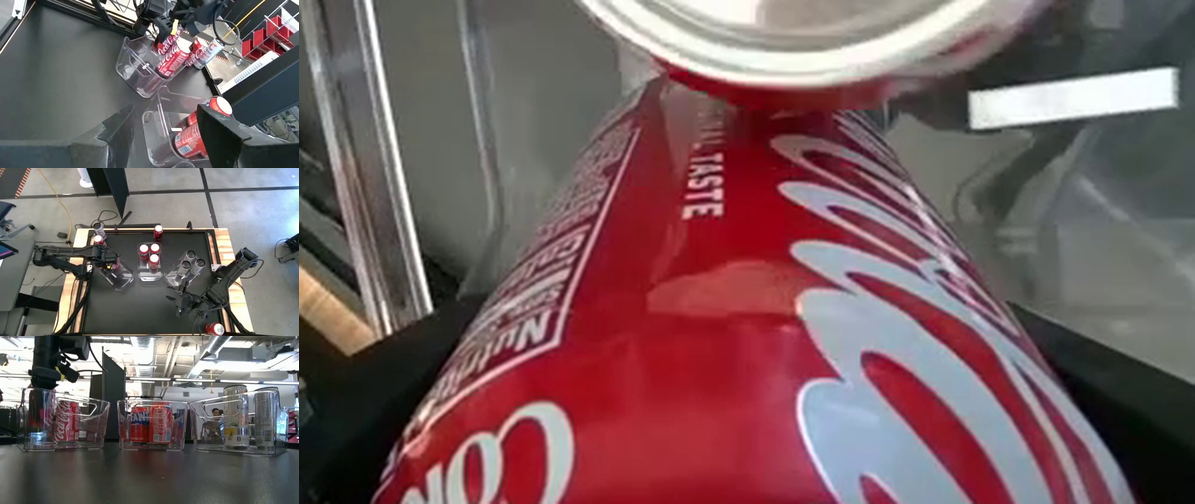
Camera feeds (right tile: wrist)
Prompt: How much distance separates the camera from the red cola can located at (720, 411) (metres)? No need to be exact. Answer in JSON.
Response: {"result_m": 0.05}

